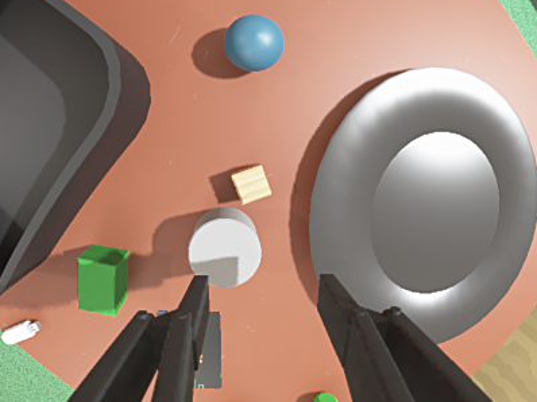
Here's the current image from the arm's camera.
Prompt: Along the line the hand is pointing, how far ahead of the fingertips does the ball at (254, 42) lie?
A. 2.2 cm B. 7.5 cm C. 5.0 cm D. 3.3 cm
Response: C

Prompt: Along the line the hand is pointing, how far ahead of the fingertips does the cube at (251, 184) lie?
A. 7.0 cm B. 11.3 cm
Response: A

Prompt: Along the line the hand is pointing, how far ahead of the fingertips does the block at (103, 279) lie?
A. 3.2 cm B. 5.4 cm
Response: B

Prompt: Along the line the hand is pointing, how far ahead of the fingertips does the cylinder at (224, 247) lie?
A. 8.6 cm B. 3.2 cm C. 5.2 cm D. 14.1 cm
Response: C

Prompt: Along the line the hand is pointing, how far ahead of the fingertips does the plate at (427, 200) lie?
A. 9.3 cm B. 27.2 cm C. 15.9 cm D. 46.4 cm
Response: A

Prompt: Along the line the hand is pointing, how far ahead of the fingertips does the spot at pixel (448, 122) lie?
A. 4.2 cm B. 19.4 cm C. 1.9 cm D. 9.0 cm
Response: D

